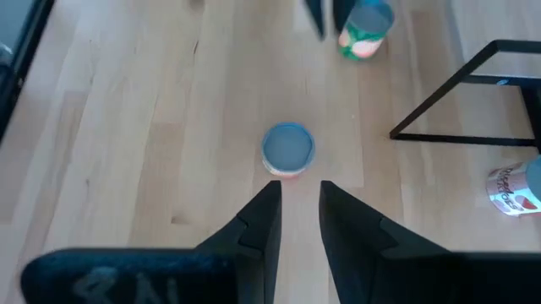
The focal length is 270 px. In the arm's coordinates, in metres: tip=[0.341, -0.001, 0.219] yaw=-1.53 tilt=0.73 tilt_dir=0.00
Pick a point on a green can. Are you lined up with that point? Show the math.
Green can: pixel (370, 19)
Spot straight below the gripper: (269, 234)
Error right in the picture: about 0.131 m
Error up in the picture: about 0.271 m
Picture right, in the arm's axes = (cos(yaw), sin(yaw)) = (cos(-1.53), sin(-1.53)) = (0.041, -0.999)
Picture up, in the arm's axes = (-sin(yaw), cos(yaw)) = (0.999, 0.041)
Move = error right * picture right + error up * picture up = 0.131 * (0.041, -0.999) + 0.271 * (0.999, 0.041) = (0.276, -0.120) m
New position = tip + move = (0.341, -0.001) + (0.276, -0.120) = (0.617, -0.121) m
Distance to move = sqrt(0.276^2 + (-0.120)^2) = 0.301 m
Lined up (within 0.02 m)? 0.301 >= 0.02, so no
